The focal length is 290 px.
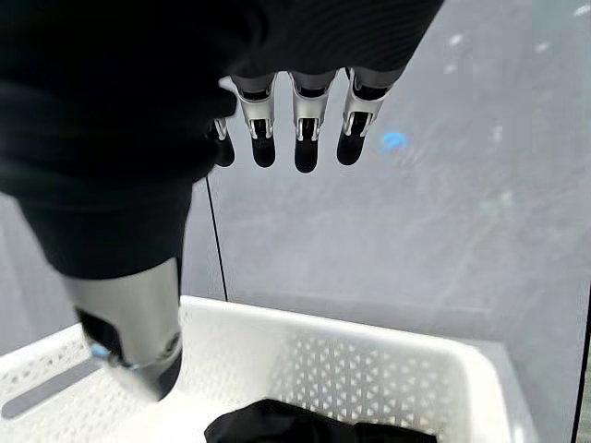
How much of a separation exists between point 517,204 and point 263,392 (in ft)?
1.585

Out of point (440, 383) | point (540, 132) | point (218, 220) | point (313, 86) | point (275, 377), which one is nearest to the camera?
point (313, 86)

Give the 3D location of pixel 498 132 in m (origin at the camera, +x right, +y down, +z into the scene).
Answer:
(0.345, -0.165, 0.456)

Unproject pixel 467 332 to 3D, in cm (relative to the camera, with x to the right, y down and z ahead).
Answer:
(33.4, 17.1, 51.5)

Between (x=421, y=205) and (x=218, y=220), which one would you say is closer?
(x=421, y=205)

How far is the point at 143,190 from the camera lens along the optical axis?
0.060 metres

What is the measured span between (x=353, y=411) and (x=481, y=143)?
0.449m

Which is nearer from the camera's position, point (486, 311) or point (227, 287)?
point (486, 311)

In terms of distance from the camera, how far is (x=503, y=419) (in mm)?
160

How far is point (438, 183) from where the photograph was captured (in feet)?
1.649

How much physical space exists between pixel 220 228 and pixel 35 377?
45.6 cm

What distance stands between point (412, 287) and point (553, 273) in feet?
0.690

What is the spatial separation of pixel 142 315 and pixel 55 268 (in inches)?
1.05

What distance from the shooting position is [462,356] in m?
0.229

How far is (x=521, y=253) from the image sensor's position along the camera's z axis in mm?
471

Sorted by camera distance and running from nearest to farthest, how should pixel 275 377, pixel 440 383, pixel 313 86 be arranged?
pixel 313 86, pixel 440 383, pixel 275 377

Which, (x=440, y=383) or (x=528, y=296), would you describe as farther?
(x=528, y=296)

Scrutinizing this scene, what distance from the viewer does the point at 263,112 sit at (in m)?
0.156

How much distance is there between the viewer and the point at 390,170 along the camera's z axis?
52.9 centimetres

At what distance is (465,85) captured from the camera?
1.498 feet

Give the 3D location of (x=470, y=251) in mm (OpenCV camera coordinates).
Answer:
(328, 26, 499)

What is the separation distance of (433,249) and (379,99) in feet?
1.466

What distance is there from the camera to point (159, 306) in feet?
0.303
